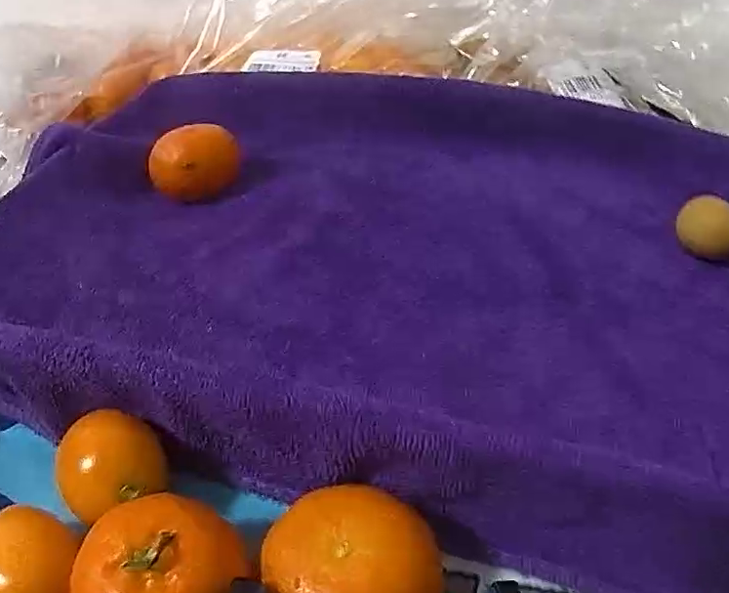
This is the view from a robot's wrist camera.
Operator: Taking point (567,293) as the reference, how far behind it is point (124,212) in depth?
Robot: ~5.7 centimetres
Operator: Along the viewing direction, how far away is point (98,543)?
Robot: ~10.9 centimetres
Operator: What's the camera's distance to point (400,157)?
Robot: ~28.1 centimetres
Operator: How far does point (712,327) lie from the point of view of this shot?
Robot: ~18.6 centimetres
Operator: In this picture, how far from the camera is point (303,519)?
Robot: ~11.7 centimetres
